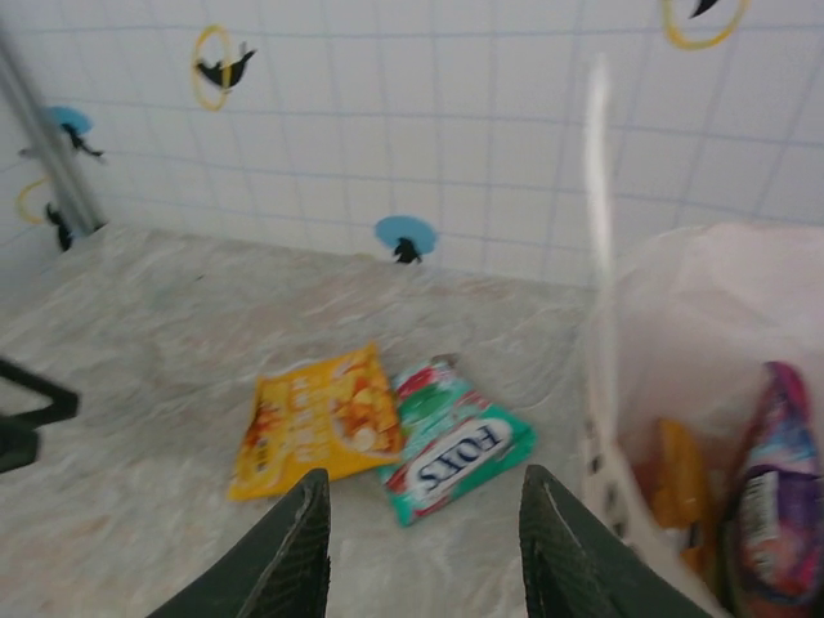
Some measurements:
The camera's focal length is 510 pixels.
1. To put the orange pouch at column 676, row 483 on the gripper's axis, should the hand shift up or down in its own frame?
The gripper should go down.
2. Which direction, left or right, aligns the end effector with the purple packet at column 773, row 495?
I'd say right.
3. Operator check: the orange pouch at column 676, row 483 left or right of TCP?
From what I can see, right.
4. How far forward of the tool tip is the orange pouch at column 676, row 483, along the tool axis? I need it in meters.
That'd be 0.149 meters.
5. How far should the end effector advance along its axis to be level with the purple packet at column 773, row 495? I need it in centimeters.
Close to 9.4 centimeters.
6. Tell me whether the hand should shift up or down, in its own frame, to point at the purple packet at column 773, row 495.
You'd move down.
